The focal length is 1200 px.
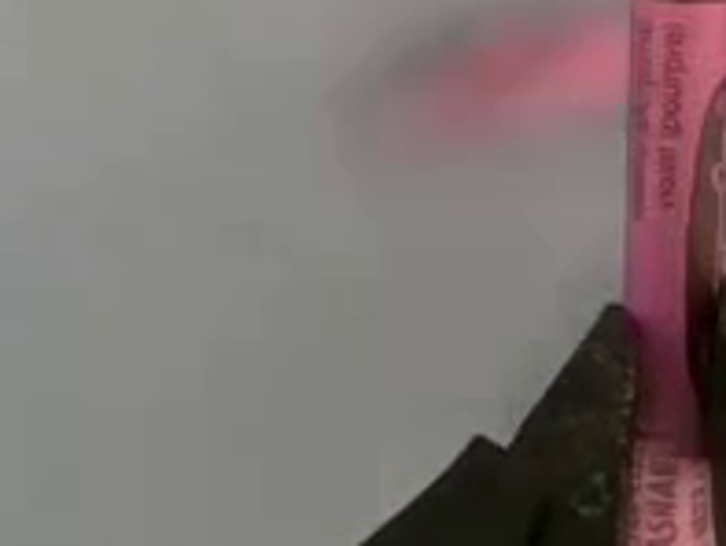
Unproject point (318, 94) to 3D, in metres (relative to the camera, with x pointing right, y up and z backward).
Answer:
(-0.005, 0.021, -0.141)

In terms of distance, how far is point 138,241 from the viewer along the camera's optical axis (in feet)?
0.468

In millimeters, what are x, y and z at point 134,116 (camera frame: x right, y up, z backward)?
(-26, 18, -140)

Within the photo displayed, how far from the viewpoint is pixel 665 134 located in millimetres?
93

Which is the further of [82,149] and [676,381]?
[82,149]

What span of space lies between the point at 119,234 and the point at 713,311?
7.4cm

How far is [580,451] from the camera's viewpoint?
0.072 meters

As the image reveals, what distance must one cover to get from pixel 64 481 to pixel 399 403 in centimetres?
4.0

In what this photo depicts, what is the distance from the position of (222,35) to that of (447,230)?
3.5cm

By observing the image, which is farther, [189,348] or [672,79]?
[189,348]

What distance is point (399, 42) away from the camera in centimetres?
14.1

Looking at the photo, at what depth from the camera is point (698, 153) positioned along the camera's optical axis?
93mm

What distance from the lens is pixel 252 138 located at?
0.142 metres

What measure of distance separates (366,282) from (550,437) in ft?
0.237

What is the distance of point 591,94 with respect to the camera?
0.143 m

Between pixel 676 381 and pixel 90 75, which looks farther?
pixel 90 75

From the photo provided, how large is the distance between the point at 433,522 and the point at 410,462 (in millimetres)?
85

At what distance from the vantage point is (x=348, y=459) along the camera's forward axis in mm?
149

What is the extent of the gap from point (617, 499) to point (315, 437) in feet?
0.275

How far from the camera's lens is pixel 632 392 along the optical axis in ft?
0.264

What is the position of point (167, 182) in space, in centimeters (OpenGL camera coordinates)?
(-2.2, 1.1, -14.2)
